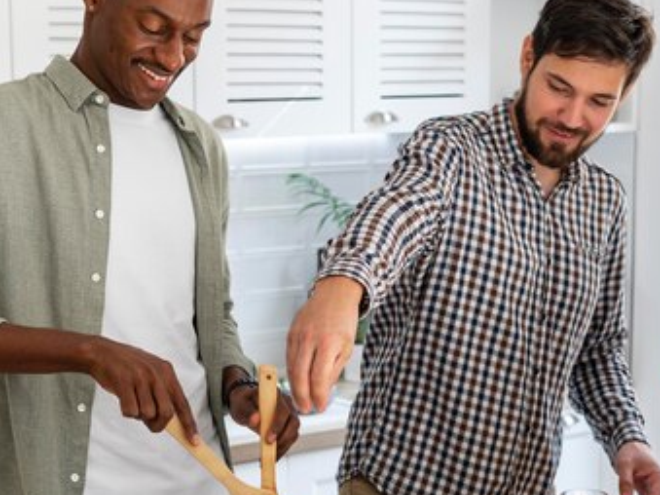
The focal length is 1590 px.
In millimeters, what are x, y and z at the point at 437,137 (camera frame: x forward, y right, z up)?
(2629, 176, 181)

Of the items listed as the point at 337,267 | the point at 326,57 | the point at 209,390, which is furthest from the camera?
the point at 326,57

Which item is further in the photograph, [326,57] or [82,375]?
[326,57]

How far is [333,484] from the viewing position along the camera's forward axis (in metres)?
3.99

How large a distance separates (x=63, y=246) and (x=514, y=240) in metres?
0.74

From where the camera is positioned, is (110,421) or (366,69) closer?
(110,421)

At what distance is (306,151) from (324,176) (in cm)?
10

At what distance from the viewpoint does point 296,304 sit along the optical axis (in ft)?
15.1

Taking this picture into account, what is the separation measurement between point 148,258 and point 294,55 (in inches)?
63.3

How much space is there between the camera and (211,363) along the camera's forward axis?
2.63 meters

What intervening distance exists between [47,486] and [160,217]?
0.46 m

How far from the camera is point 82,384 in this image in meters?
2.47

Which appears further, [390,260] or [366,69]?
[366,69]

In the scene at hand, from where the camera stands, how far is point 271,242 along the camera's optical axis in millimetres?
4539

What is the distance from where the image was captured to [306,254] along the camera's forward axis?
461cm

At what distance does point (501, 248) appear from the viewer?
2628 millimetres

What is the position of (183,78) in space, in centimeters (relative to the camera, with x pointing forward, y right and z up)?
(387, -35, 40)

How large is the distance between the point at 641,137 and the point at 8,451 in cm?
246

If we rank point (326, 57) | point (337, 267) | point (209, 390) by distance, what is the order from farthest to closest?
point (326, 57) → point (209, 390) → point (337, 267)

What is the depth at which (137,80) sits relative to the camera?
2501 millimetres

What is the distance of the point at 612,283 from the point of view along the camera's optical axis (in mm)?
2804

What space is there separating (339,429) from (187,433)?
5.91ft

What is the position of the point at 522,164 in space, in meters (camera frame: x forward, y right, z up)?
(2.68, 0.33, 0.14)
